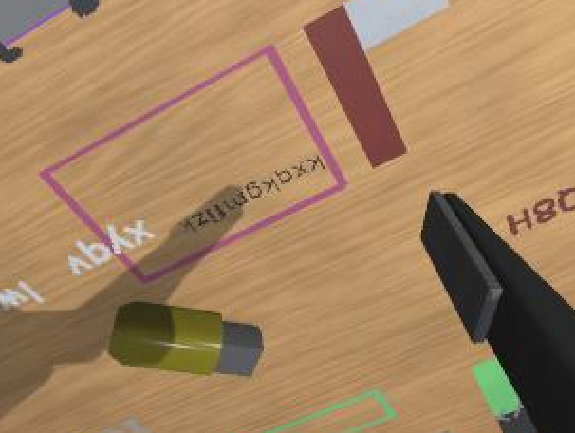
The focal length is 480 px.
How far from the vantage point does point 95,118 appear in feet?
0.46

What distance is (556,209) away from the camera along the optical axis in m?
0.19

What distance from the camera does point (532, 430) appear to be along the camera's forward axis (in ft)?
0.93

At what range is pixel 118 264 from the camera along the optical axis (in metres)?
0.17

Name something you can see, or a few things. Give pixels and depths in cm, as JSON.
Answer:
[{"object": "plug", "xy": [183, 340], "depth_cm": 17.8}]

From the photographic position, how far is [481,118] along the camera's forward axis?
0.16 meters

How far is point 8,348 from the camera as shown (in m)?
0.19
